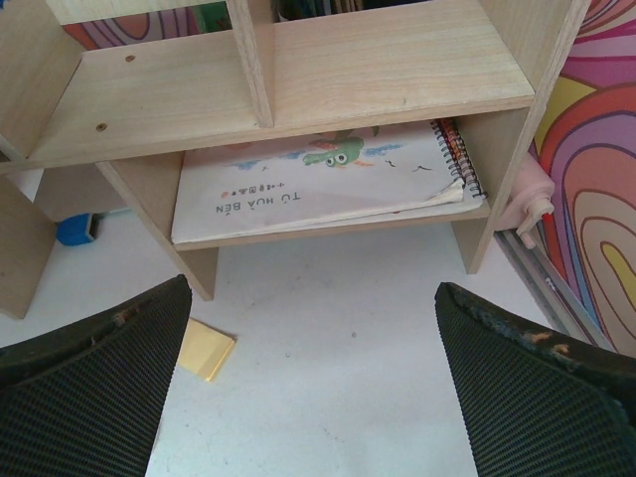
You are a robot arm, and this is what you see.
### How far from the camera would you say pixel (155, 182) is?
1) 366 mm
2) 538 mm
1

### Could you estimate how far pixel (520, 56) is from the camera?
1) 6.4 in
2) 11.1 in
2

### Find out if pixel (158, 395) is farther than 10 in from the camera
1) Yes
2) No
2

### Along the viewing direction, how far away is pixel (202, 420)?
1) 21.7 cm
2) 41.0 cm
2

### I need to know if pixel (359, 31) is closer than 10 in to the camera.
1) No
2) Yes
1

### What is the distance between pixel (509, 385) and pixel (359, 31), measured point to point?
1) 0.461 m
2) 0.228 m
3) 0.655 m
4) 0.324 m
4

